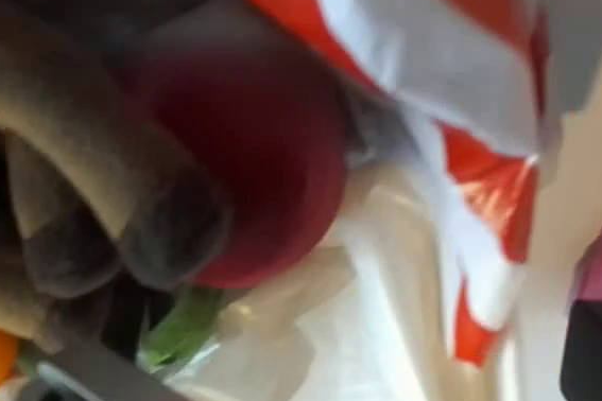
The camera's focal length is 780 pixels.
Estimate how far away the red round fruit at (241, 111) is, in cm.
21.0
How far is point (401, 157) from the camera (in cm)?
21.9
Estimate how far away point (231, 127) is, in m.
0.195
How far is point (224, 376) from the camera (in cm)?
24.8
